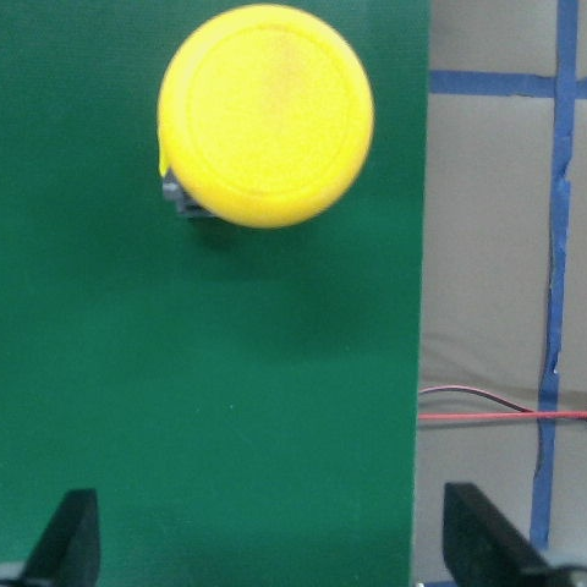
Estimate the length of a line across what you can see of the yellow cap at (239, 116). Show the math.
Physical span ≈ 4.6 cm
Endpoints: (158, 116), (373, 116)
Span in pixels = 373 − 158 = 215 px
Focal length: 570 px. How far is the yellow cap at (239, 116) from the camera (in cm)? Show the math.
Depth = focal length × physical span / span in pixels = 570 × 4.6 / 215 = 12.2 cm
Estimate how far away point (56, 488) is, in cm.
17.4
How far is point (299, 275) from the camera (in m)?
0.17
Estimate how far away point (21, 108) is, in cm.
16.1
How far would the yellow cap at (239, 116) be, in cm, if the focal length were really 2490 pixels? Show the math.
Depth = focal length × physical span / span in pixels = 2490 × 4.6 / 215 = 53.3 cm
